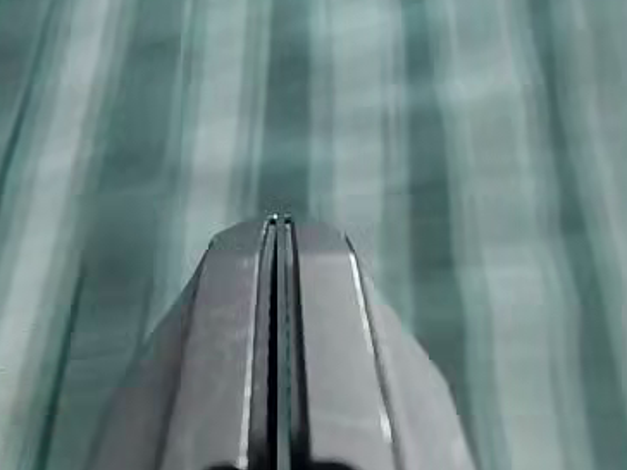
point <136, 365> depth from viewpoint (m)	0.065
point <400, 403> camera distance (m)	0.061
lens-to-point <378, 377> distance (m)	0.063
viewer distance to point <236, 281> (m)	0.072
